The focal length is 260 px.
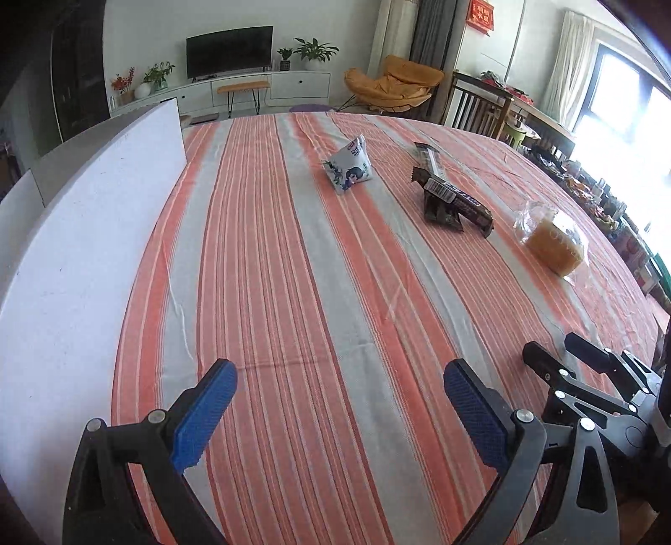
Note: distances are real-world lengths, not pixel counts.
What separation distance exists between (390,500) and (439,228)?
0.232 metres

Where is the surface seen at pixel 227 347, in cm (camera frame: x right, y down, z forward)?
(-6.7, 3.6, 14.2)

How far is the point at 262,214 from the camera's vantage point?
219 millimetres

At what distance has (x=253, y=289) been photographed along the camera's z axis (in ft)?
0.558

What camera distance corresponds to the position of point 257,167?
0.903ft

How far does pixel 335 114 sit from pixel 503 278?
45.6 cm

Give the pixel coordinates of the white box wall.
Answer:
(84, 251)

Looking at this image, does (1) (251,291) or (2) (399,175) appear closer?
(1) (251,291)

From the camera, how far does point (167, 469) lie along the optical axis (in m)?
0.041

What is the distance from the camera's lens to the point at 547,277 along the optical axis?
222 millimetres

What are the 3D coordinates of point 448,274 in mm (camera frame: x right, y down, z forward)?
(91, -11, 202)

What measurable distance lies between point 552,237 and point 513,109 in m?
1.952

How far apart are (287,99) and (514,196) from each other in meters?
2.534

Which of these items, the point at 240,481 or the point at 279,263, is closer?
the point at 240,481

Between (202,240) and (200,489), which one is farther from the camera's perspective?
(202,240)

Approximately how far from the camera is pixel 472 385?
3.28 inches

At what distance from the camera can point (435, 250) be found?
0.217 metres

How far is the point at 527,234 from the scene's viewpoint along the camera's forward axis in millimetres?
250

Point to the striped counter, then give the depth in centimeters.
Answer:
(335,293), 17.6 centimeters
